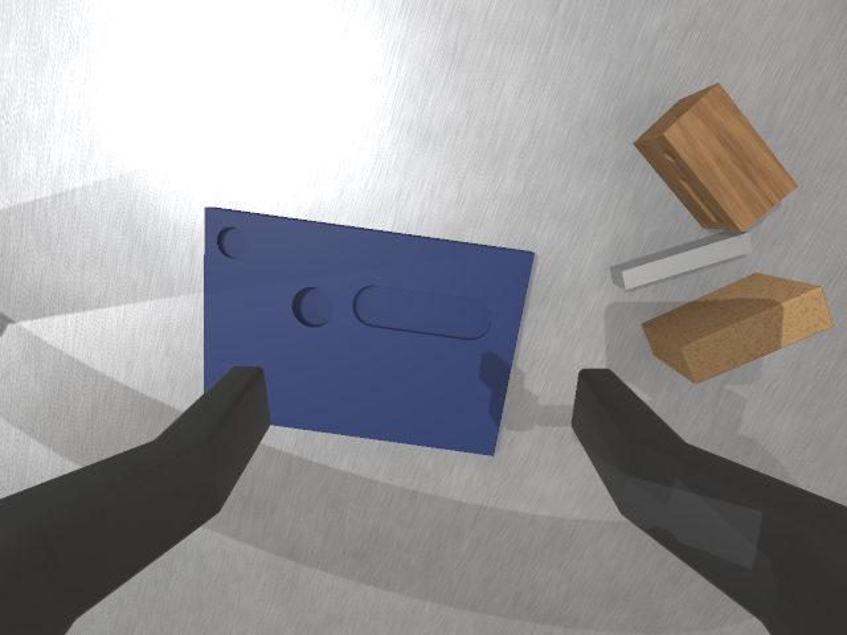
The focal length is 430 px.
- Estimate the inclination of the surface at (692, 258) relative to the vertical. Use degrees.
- around 89 degrees
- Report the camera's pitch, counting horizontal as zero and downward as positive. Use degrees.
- around 75 degrees
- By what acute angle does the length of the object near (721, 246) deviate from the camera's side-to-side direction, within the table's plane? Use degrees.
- around 18 degrees
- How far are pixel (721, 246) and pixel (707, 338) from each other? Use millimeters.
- around 54 mm
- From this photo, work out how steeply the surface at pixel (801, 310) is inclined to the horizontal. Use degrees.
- around 0 degrees
